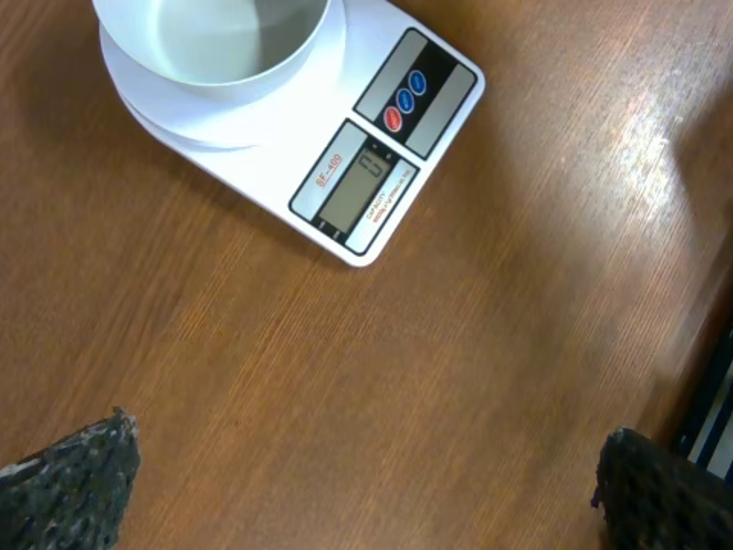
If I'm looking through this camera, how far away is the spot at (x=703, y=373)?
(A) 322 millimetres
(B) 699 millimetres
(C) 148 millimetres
A
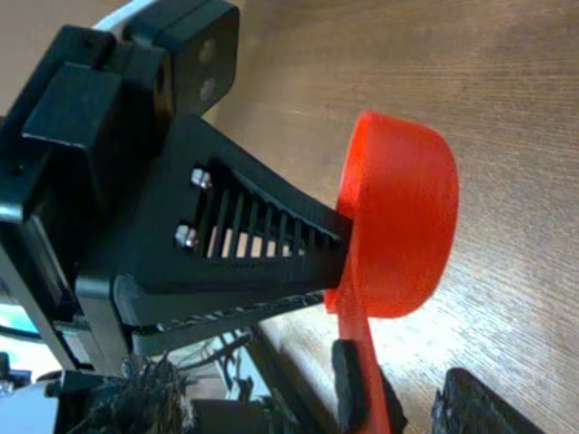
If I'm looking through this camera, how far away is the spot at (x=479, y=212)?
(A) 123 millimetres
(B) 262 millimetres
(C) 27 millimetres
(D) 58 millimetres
B
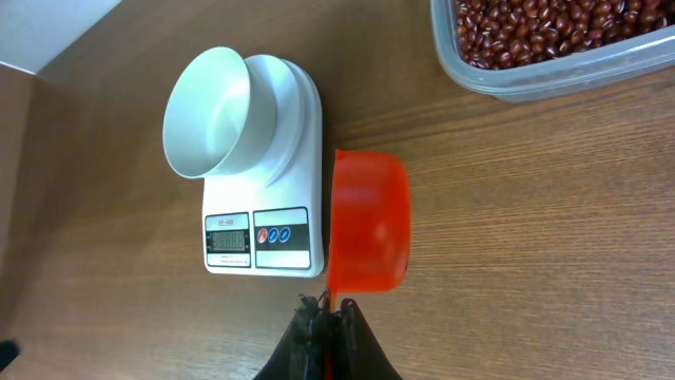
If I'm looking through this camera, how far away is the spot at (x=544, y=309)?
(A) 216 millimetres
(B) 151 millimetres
A
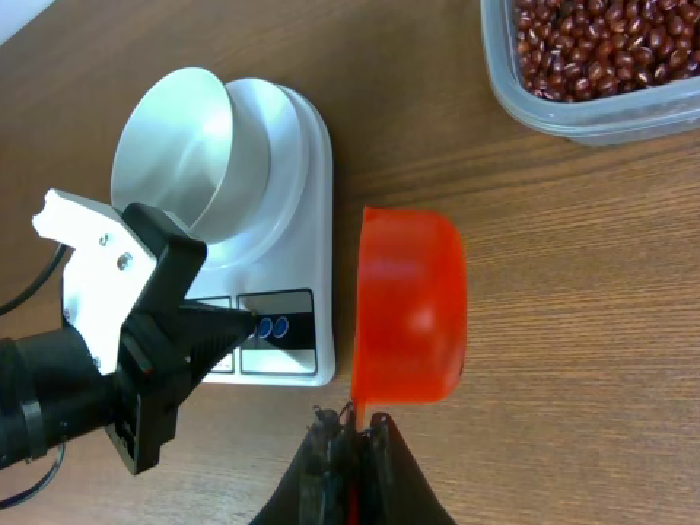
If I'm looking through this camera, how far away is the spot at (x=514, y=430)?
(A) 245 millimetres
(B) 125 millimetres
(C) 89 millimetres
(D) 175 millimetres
A
